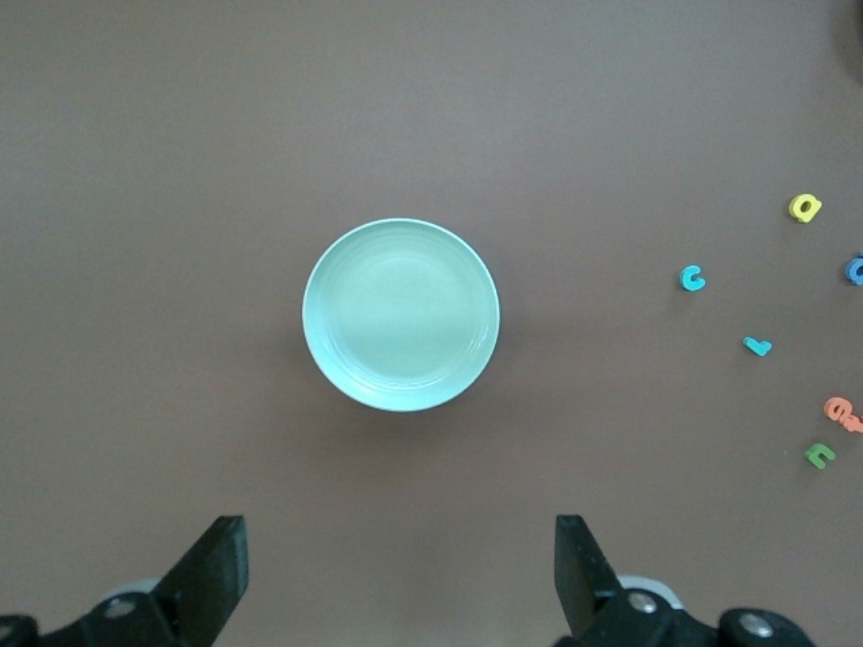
Input: What's the distance to the green plate from the camera position? Use inches. Digits only.
Output: 21.3
Input: Planning a pinch grasp: is the green plate narrower than the 5 inches finger gap?
Output: Nope.
